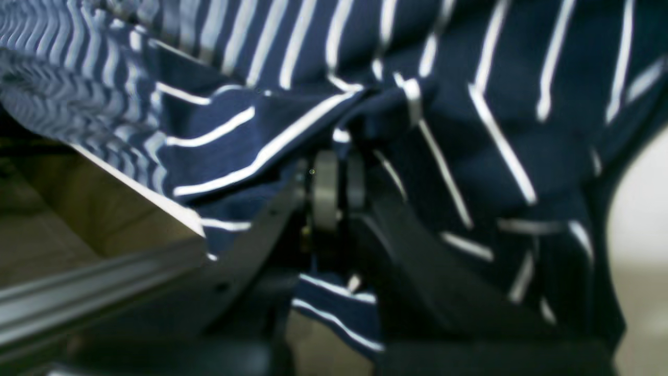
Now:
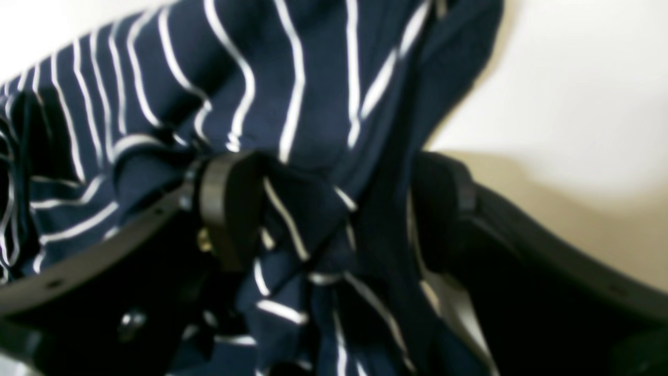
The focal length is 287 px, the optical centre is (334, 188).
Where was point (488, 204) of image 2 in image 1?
on the gripper
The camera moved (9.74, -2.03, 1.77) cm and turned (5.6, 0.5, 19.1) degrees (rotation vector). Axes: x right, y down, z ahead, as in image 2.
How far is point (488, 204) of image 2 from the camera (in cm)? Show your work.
In image 1: it moves with the camera, so can't triangulate
Estimated depth ≈ 7.2 cm
